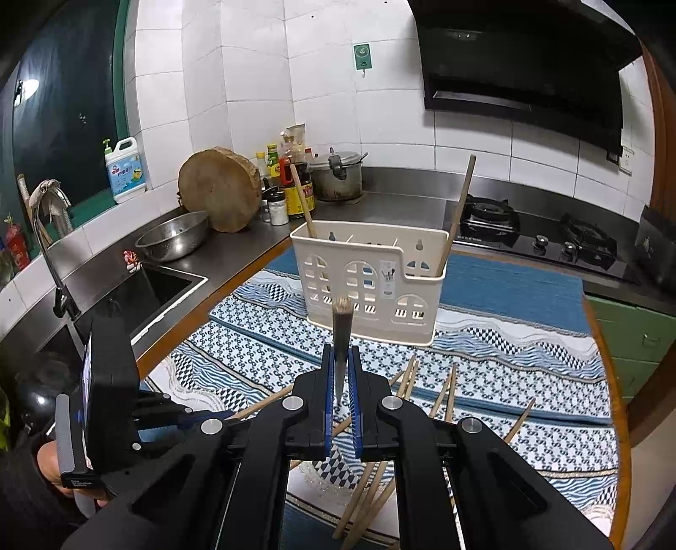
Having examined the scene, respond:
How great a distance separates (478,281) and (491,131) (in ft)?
2.54

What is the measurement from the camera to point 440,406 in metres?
0.26

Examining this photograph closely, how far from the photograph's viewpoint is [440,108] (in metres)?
0.76

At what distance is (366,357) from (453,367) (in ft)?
0.37

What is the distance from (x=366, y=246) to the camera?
279mm

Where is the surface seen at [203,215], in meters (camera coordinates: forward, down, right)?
(0.818, -0.258, -0.479)

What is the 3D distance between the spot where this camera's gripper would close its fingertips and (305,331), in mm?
257

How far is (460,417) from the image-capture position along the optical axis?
0.24 metres

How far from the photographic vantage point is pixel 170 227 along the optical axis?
0.81m

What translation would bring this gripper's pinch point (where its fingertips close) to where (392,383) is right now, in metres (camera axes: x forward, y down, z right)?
(0.162, 0.077, 0.065)

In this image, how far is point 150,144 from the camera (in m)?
0.69

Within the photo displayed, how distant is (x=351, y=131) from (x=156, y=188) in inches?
33.91

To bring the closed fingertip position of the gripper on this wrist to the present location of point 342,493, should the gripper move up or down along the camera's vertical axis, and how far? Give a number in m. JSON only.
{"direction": "down", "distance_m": 0.159}

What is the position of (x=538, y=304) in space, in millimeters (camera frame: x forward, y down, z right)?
(358, 30, 357)

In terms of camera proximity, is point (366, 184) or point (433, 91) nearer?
point (433, 91)

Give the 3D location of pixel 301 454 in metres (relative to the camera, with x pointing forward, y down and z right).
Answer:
(0.065, 0.049, -0.011)

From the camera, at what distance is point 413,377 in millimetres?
292

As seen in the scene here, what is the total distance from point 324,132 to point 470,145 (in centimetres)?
65.3

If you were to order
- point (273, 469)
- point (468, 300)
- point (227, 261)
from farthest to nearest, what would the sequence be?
point (227, 261) > point (468, 300) > point (273, 469)

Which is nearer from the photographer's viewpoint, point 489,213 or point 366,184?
point 489,213

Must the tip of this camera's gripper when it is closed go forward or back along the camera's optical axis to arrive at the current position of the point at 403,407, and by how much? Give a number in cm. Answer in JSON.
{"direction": "back", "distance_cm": 5.2}

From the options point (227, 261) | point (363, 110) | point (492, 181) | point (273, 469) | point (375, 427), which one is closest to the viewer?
point (273, 469)

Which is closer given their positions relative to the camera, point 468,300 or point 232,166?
point 468,300

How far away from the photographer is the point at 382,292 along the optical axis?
12.13 inches

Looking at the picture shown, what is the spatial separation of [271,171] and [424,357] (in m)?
0.87

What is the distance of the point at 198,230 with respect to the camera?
2.383 ft

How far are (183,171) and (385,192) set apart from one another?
842mm
